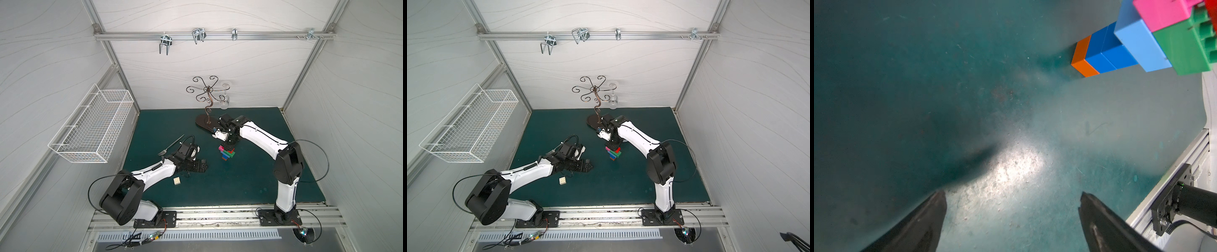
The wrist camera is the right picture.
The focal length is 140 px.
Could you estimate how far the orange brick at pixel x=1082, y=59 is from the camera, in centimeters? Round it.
16 cm.
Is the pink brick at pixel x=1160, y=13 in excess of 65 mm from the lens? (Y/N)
Y.
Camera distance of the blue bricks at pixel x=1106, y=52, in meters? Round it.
0.14 m.
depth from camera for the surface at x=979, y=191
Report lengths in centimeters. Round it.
13 cm.
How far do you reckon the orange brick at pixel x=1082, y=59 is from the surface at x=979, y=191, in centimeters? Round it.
17 cm.
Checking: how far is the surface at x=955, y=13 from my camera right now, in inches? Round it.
4 in.
